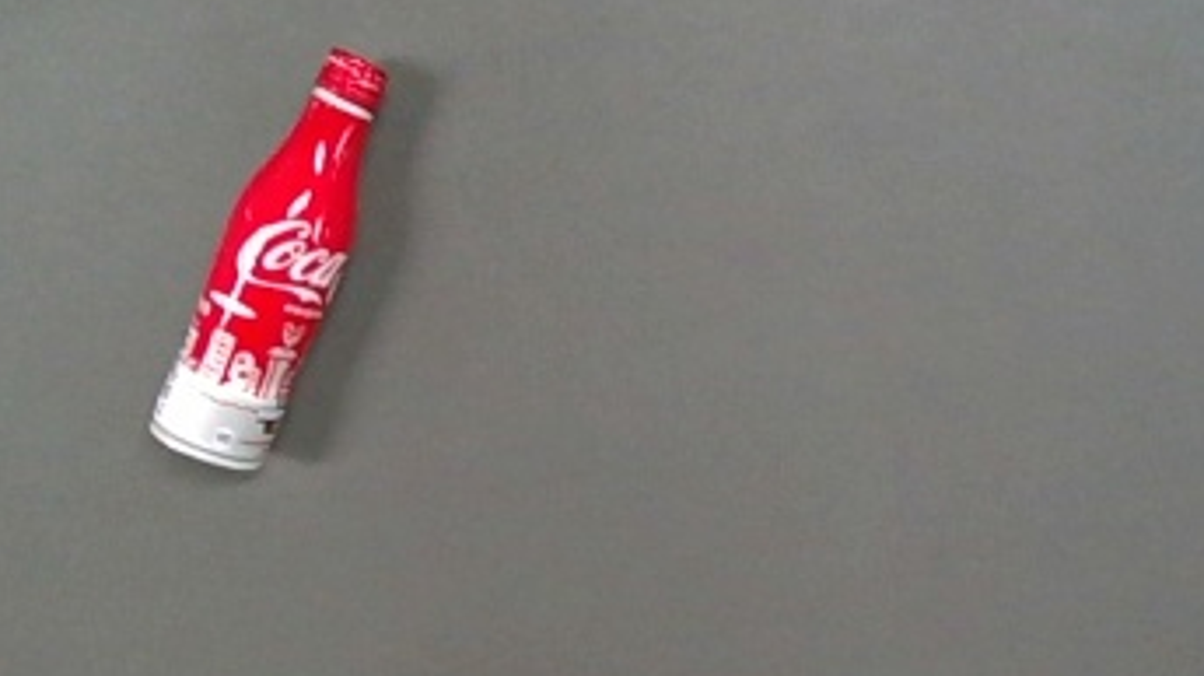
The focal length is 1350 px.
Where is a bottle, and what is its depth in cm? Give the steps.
Position in the image: (281, 260)
Edge pixels: (200, 460), (361, 57)
Size in pixels = sqrt((361 - 200)^2 + (460 - 57)^2) = 434 px
Real size: about 18.8 cm
Depth = focal length * real size / size in pixels = 1350 * 18.8 / 434 = 58.5 cm
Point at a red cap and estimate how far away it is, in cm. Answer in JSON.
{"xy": [351, 71], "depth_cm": 56.9}
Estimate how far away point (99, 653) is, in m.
0.663
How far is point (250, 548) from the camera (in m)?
0.652
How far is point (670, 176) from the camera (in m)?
0.618
